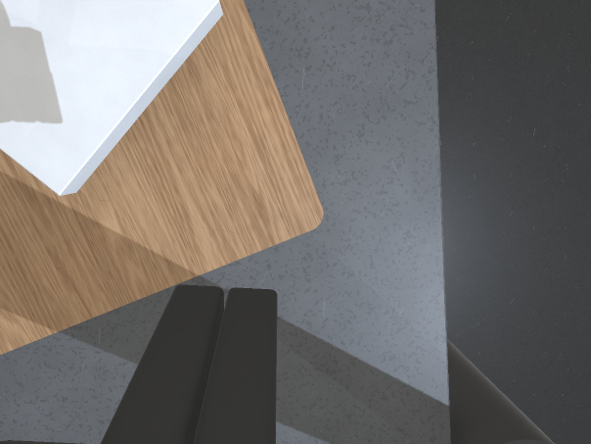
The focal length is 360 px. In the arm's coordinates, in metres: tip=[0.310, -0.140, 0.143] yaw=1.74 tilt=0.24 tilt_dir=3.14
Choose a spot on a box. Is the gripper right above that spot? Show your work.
Box: at (73, 61)
Going straight down, the gripper lands at: (247, 220)
Gap right in the image: about -0.098 m
Gap up in the image: about 0.088 m
Image right, in the arm's axes = (cos(yaw), sin(yaw)) = (cos(1.74), sin(1.74)) = (-0.168, 0.986)
Image up, in the arm's axes = (-sin(yaw), cos(yaw)) = (-0.986, -0.168)
Move = gap right * image right + gap up * image up = -0.098 * (-0.168, 0.986) + 0.088 * (-0.986, -0.168) = (-0.070, -0.111) m
New position = tip + move = (0.310, -0.140) + (-0.070, -0.111) = (0.240, -0.251) m
Distance to move = sqrt((-0.070)^2 + (-0.111)^2) = 0.131 m
Lined up (within 0.02 m)? 0.131 >= 0.02, so no
